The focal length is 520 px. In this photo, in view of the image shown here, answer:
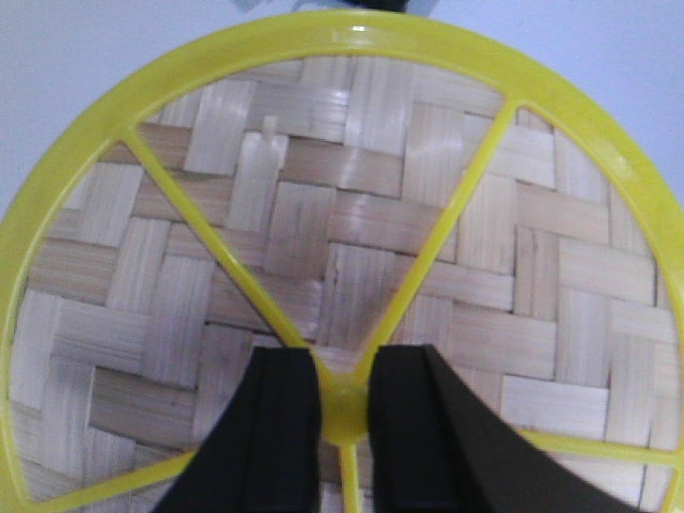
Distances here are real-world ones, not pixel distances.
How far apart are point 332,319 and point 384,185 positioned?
0.135 feet

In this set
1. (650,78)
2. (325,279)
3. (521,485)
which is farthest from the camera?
(650,78)

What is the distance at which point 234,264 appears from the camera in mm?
146

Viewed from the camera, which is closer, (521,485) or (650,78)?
(521,485)

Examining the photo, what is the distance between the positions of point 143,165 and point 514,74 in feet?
0.389

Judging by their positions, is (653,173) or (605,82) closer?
(653,173)

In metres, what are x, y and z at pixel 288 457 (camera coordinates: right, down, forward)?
(-0.008, 0.033, 0.082)

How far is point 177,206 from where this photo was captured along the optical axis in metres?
0.152

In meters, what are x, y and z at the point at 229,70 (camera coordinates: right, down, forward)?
(-0.034, -0.054, 0.164)

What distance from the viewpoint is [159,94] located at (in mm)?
161

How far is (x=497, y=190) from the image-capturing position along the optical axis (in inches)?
6.24

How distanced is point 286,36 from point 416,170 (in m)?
0.059

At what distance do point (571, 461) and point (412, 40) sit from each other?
132mm

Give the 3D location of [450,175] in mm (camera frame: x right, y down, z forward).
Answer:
(33, -20, 157)

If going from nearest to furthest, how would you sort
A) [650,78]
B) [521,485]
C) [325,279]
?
[521,485] < [325,279] < [650,78]

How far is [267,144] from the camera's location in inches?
6.11

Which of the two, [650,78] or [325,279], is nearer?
[325,279]

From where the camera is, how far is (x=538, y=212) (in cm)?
15.9

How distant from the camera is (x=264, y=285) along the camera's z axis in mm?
144

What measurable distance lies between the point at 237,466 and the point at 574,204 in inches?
5.07

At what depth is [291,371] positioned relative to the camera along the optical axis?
0.104 metres

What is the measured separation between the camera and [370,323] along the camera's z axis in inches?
5.59

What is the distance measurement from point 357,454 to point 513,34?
0.398 metres
